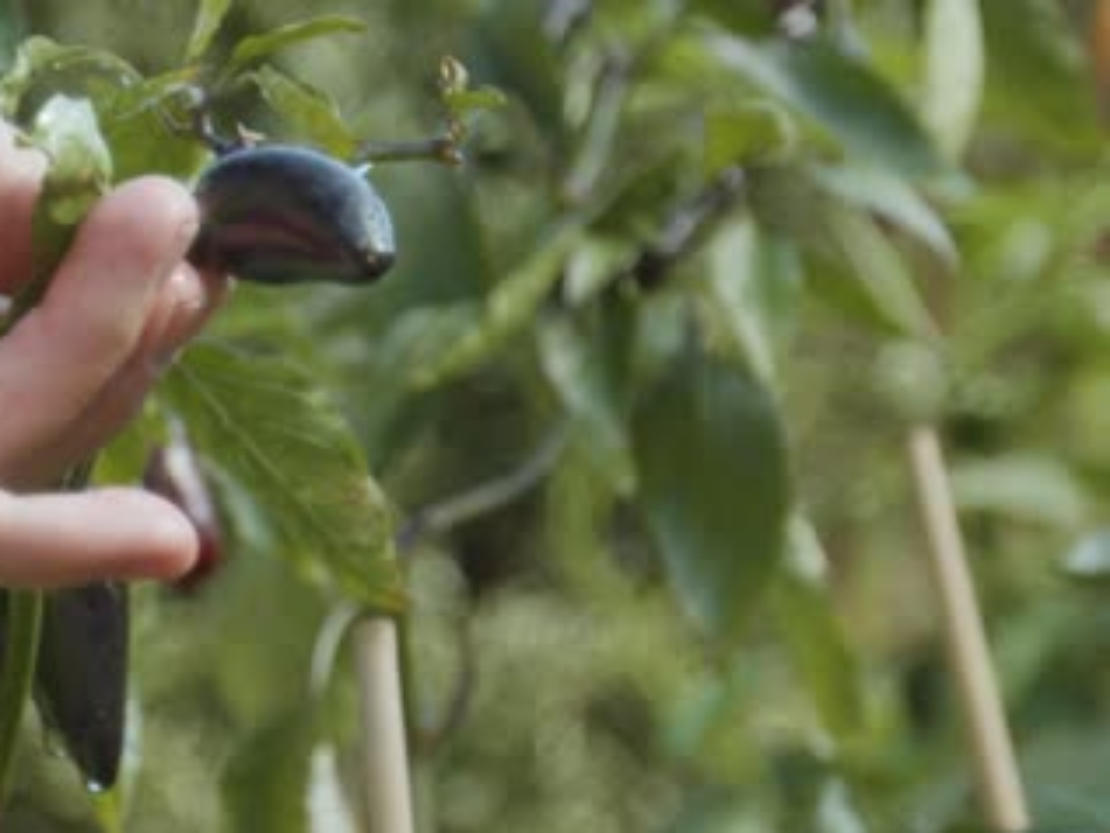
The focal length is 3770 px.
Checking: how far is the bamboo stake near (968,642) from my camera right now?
91.9 cm.

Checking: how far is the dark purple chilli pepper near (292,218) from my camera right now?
51.7 cm.

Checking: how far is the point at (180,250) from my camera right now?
51.4 cm.

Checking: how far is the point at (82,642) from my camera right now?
61.6 cm.

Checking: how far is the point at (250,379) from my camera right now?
62.3 cm.

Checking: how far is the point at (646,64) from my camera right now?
95.7 cm.

